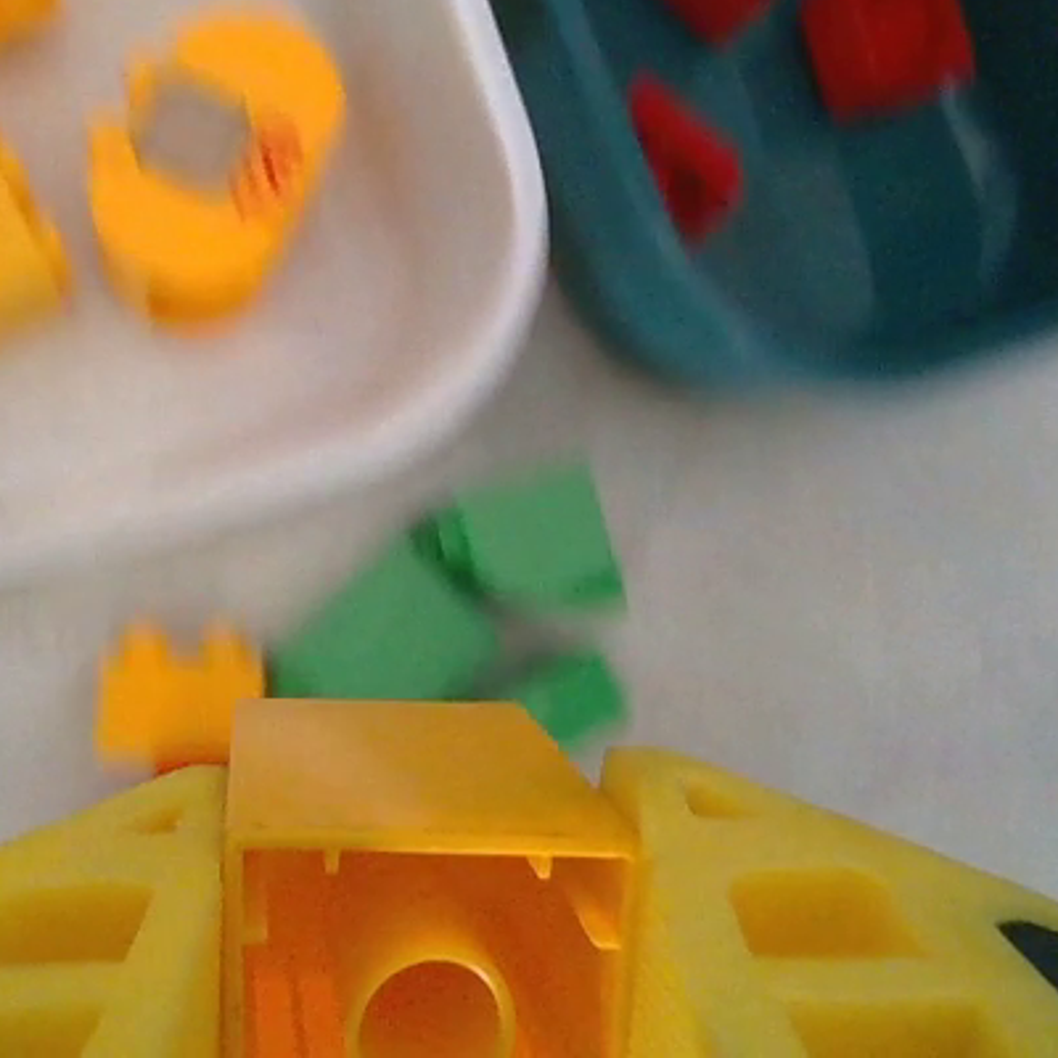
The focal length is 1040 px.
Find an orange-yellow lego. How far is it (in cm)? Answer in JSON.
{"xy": [210, 165], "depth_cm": 20.1}
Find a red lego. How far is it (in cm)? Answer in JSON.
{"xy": [887, 33], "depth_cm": 26.2}
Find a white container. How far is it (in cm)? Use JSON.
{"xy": [99, 435], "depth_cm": 21.9}
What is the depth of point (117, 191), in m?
0.20
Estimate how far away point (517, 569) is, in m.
0.20
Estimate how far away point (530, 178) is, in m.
0.18
